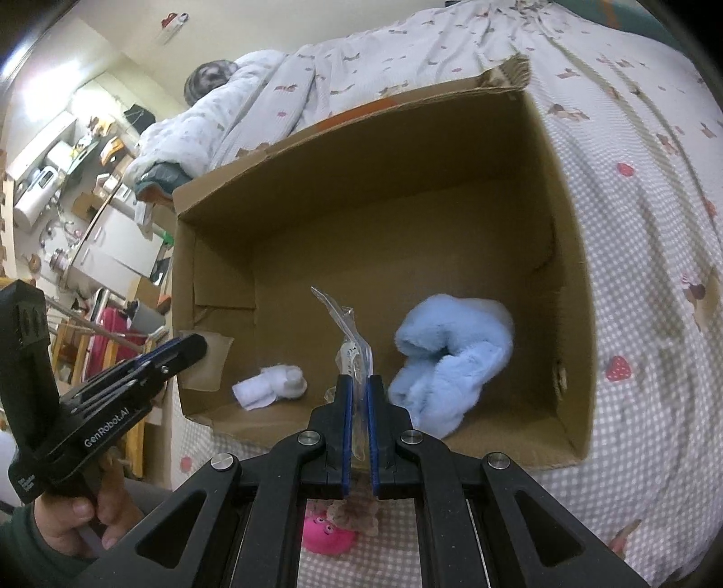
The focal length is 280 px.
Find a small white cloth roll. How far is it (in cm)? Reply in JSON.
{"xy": [270, 388], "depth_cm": 24.0}
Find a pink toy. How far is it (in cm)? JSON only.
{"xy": [325, 536], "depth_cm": 15.5}
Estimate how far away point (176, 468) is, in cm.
28.2
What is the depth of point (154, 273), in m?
2.074
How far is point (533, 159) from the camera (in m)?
0.113
